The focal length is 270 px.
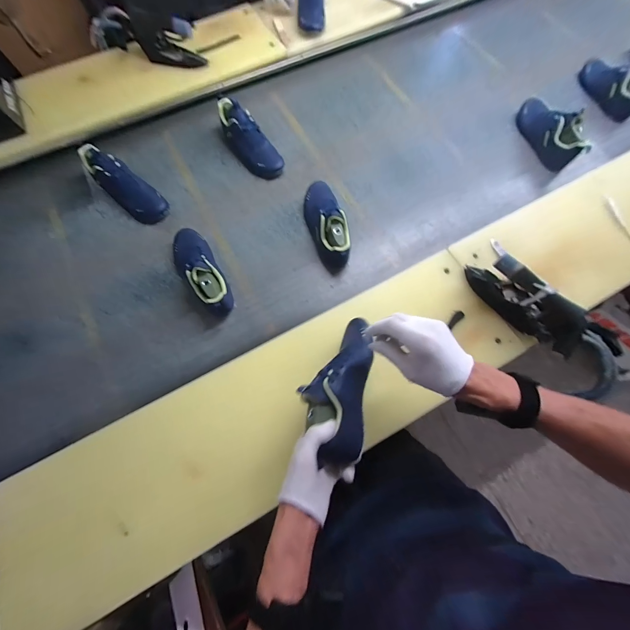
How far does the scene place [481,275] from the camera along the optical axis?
551mm

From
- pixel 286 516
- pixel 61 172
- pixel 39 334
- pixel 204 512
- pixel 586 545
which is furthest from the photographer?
pixel 586 545

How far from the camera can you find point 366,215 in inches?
28.21

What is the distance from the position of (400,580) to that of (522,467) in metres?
1.212

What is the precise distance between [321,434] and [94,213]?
813 millimetres

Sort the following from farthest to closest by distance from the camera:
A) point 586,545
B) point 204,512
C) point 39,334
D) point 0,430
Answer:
point 586,545 → point 39,334 → point 0,430 → point 204,512

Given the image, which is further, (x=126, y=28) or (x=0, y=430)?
(x=126, y=28)

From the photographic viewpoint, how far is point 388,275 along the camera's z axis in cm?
66.1

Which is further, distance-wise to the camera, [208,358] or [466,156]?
[466,156]

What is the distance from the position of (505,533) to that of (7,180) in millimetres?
1391

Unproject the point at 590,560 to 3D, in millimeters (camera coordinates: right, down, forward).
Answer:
(1157, 1031, 1141)

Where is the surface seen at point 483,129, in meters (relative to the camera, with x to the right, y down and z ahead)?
(0.505, -0.557, 0.815)

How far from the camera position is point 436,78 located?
92.2 cm

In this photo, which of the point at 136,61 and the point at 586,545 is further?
the point at 586,545

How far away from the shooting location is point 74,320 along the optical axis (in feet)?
2.019

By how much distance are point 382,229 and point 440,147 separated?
1.131 ft

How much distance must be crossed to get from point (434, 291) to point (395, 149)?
46.8cm

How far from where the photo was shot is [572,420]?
0.313 meters

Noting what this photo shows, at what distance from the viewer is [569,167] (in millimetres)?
758

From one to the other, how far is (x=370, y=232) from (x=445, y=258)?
19.6cm

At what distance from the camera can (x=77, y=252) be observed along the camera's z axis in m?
0.690

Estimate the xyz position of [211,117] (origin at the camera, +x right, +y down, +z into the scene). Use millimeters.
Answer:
(-313, -593, 816)

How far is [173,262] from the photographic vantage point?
26.43 inches
